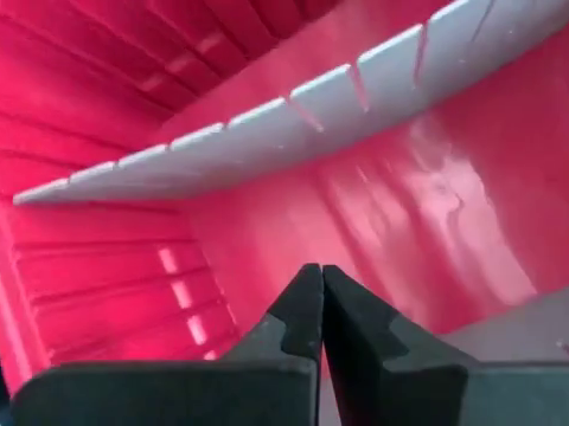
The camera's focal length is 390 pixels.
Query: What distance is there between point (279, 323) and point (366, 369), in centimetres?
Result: 1.7 cm
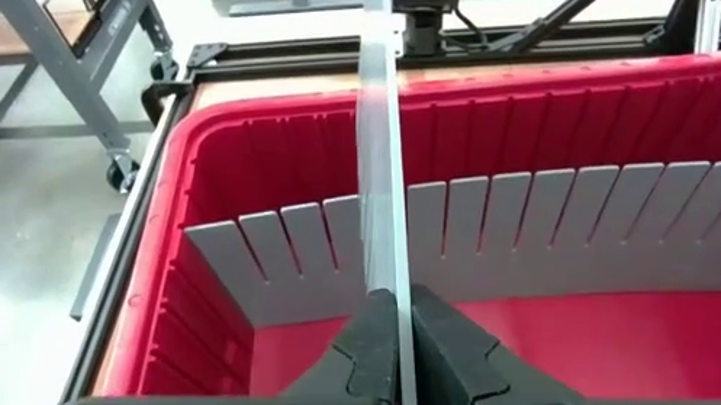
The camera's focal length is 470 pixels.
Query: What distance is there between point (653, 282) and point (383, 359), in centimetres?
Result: 49.6 cm
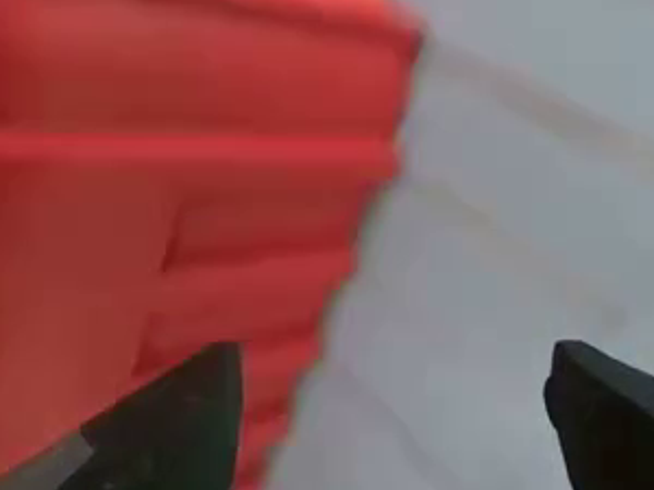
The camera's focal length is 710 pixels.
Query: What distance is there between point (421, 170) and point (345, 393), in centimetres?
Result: 7.2 cm
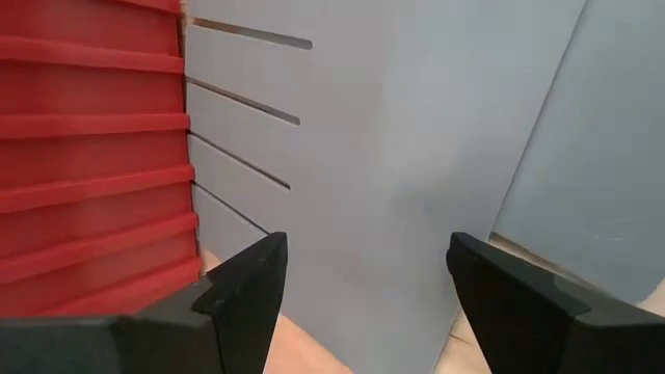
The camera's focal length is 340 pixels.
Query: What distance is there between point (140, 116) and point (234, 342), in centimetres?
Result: 16.7 cm
